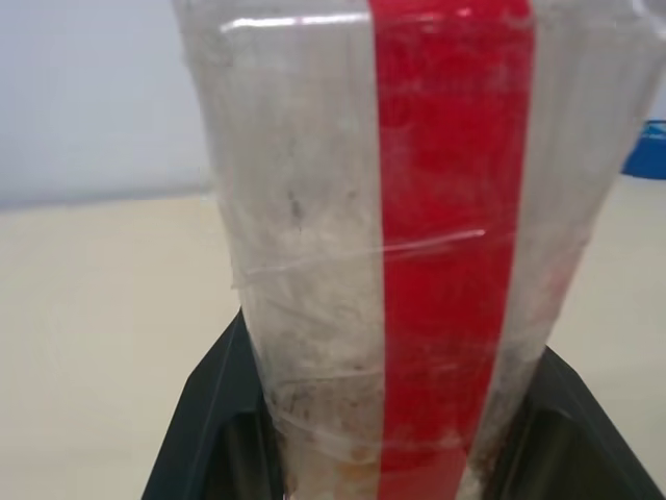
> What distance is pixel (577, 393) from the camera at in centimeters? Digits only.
6.6
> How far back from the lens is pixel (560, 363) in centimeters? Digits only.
7.1
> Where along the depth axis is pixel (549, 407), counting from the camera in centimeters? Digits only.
6.2
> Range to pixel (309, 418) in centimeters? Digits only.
6.5
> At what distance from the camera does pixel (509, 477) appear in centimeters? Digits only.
6.4
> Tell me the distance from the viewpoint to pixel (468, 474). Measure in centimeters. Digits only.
6.5
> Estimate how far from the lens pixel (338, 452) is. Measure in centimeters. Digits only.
6.5
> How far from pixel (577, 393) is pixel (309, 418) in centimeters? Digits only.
4.3
